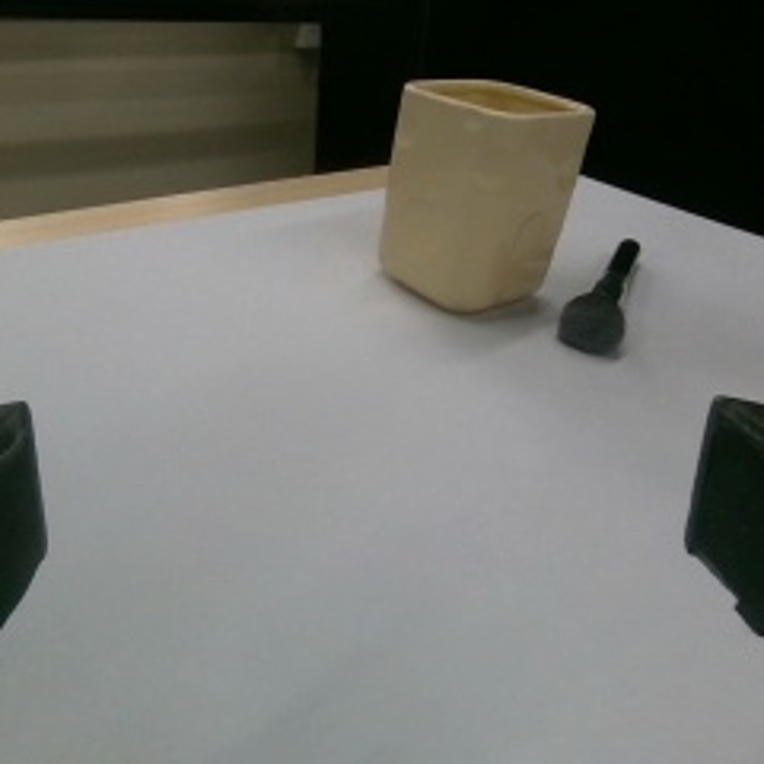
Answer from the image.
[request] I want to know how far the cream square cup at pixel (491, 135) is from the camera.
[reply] 12.9 inches
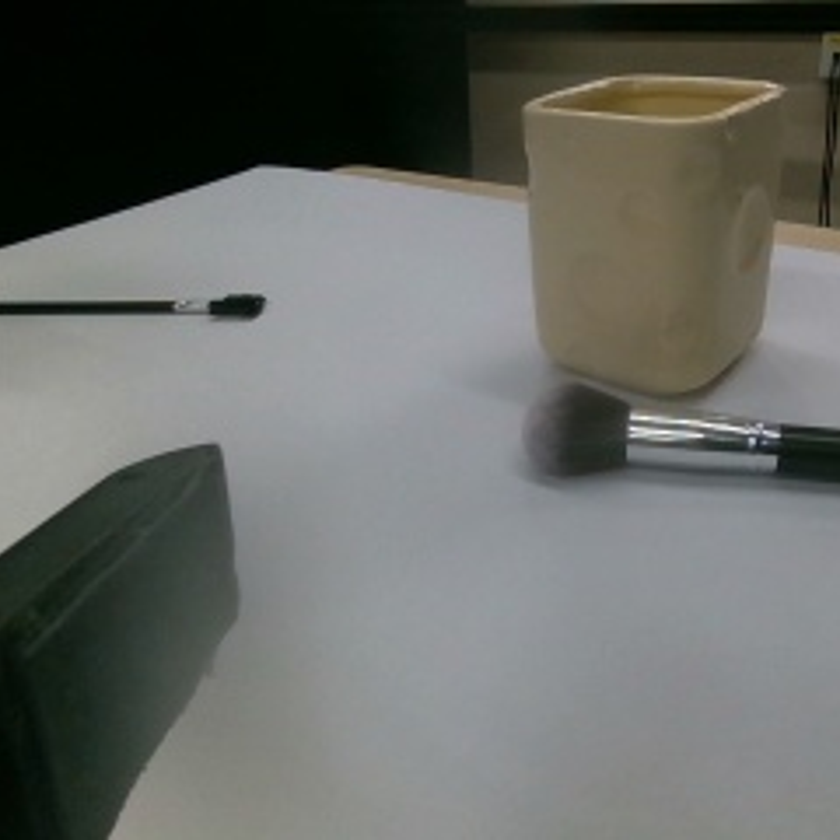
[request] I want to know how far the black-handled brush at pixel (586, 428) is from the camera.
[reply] 10.2 inches
